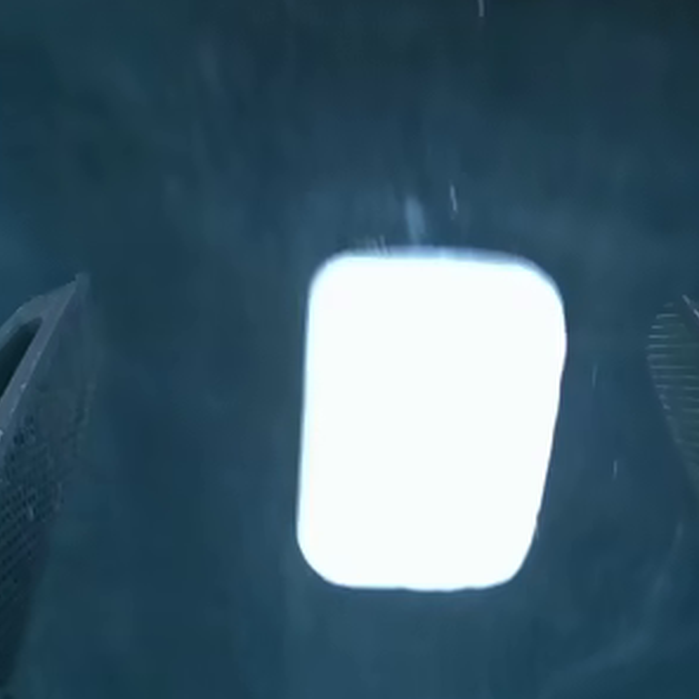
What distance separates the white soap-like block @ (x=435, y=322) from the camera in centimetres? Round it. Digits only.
19
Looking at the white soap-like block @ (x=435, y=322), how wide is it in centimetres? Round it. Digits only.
6
